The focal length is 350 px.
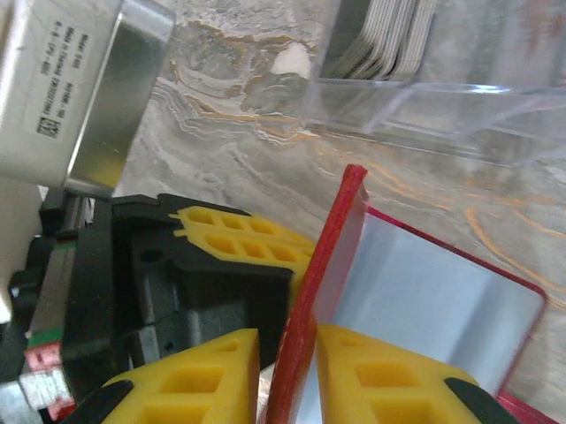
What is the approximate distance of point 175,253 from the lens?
9.8 centimetres

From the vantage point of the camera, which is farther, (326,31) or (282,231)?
(326,31)

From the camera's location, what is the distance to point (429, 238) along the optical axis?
141mm

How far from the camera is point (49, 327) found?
0.068m

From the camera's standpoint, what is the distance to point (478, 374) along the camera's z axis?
0.419ft

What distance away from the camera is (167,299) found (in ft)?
0.320

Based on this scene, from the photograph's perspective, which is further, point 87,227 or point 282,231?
point 282,231

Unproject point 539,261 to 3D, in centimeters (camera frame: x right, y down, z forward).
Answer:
(9.7, 1.8, 13.0)

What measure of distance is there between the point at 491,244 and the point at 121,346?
133mm

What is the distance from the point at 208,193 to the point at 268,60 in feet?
0.242

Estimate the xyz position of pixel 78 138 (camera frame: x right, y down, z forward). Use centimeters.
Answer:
(-4.3, -1.6, 7.2)

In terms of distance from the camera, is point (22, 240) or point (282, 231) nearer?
point (22, 240)

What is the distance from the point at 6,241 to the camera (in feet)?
0.286

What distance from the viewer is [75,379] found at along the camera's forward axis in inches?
2.57

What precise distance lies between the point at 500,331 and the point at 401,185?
6.7 cm

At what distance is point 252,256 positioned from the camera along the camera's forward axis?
111 mm

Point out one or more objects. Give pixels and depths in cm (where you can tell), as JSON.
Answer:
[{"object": "cards", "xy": [389, 35], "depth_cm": 10.0}, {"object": "clear box", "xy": [416, 106]}]
